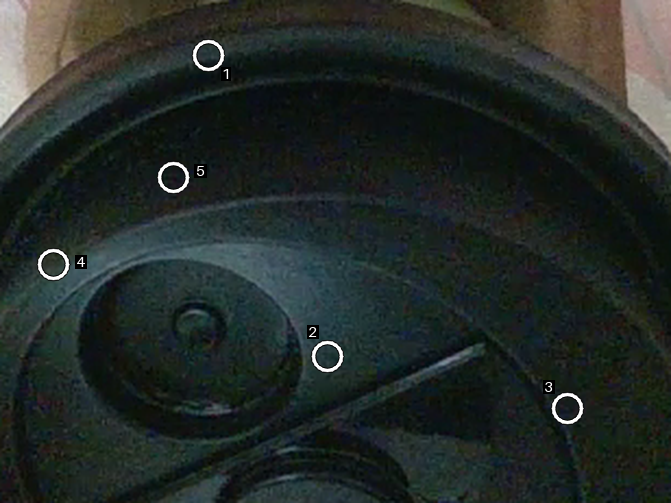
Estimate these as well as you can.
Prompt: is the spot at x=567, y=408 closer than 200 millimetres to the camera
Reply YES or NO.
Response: YES

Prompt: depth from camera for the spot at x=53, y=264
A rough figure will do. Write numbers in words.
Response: Sixty-nine millimetres

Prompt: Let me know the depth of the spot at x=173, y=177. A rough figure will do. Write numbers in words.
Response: Sixty-nine millimetres

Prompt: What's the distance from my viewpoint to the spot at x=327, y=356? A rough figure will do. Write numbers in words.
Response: Seventy-four millimetres

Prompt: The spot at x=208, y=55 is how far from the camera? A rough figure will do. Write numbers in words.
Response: Seventy-three millimetres

